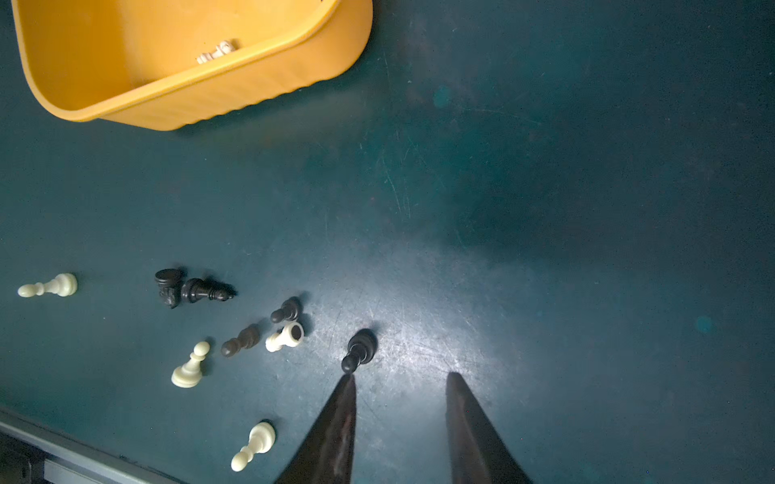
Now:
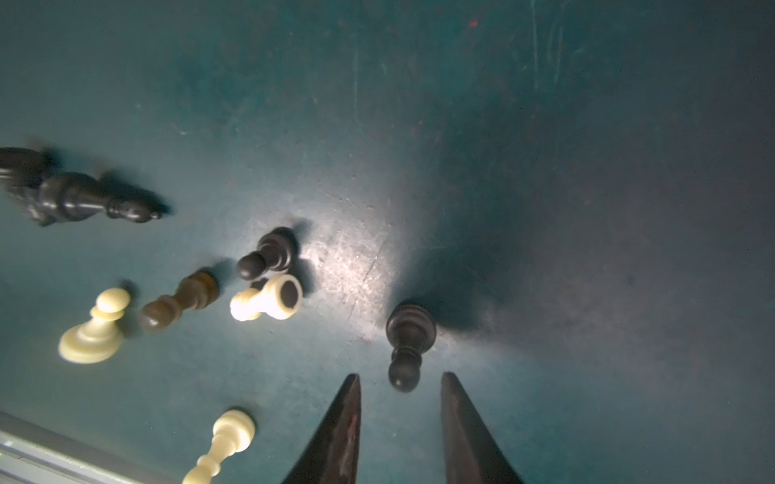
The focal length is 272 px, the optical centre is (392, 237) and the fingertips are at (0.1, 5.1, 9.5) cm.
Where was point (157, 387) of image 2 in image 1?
[217, 410]
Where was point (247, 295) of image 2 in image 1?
[274, 336]
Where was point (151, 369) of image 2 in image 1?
[215, 396]
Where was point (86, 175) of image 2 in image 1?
[199, 278]
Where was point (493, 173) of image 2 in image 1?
[391, 258]
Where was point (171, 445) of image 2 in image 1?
[219, 460]
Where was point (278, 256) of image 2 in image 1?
[290, 312]
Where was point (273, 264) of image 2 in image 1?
[288, 316]
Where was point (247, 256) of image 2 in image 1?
[275, 311]
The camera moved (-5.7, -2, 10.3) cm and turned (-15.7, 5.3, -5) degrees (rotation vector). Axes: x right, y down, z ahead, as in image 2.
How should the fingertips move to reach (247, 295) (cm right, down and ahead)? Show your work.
Same point in image 1: (274, 336)
Lens distortion: small, but non-square pixels can throw off triangulation
Depth by eye: about 12.1 cm
Right of the camera: about -6.5 cm
Down from the camera: about 2.4 cm
From the fingertips = (right, down, depth) - fingertips = (-6.5, 2.4, 12.1) - (0.1, 5.1, 9.5) = (-6.6, -2.7, 2.6) cm
Between the fingers? no
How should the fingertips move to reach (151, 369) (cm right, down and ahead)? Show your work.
Same point in image 1: (215, 396)
Lens distortion: small, but non-square pixels can throw off triangulation
Depth by eye: about 15.6 cm
Right of the camera: about -13.9 cm
Down from the camera: about 7.1 cm
From the fingertips = (right, down, depth) - fingertips = (-13.9, 7.1, 15.6) - (0.1, 5.1, 9.5) = (-14.0, 2.0, 6.1) cm
Between the fingers? no
